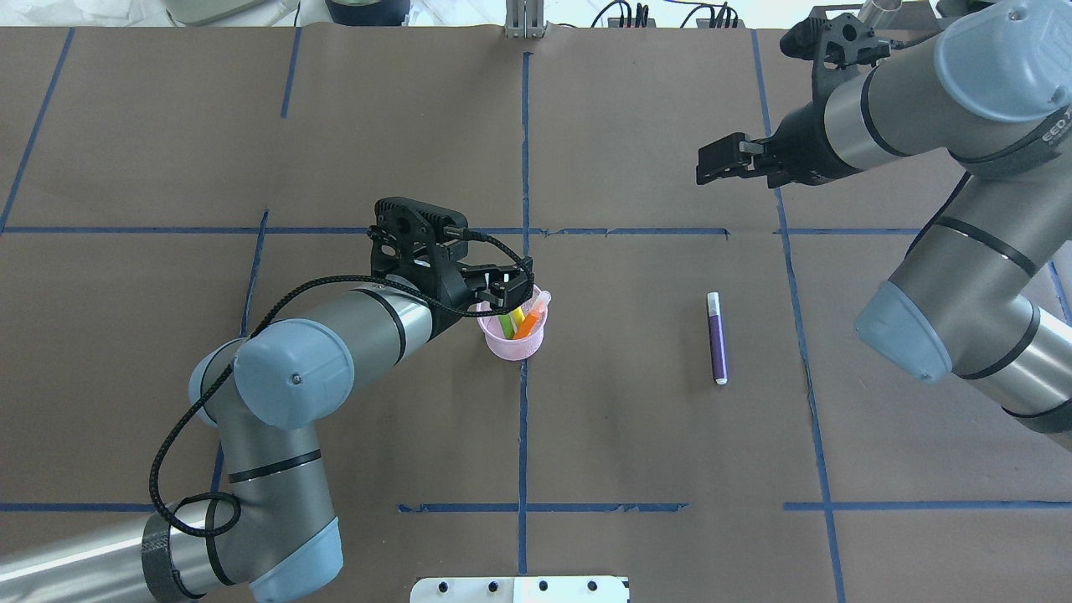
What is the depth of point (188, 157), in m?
0.937
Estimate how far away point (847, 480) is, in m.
0.773
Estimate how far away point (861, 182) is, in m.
0.934
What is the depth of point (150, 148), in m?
0.940
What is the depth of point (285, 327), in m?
0.424
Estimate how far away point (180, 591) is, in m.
0.463
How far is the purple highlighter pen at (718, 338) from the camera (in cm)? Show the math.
Physical size ≈ 13.6 cm
Edge pixels: (714, 291), (722, 384)
Apparent size = sqrt((722 - 714)^2 + (384 - 291)^2) = 93 px
Focal length ≈ 590 px
Depth = focal length * physical size / apparent size = 590 * 13.6 / 93 = 86.3 cm
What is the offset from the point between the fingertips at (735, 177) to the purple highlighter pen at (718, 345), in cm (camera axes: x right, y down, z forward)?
3.2, 20.2, 16.5
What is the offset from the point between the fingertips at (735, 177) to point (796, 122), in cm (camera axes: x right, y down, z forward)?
0.3, -1.7, -14.9
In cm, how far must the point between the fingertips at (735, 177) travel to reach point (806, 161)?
15.2
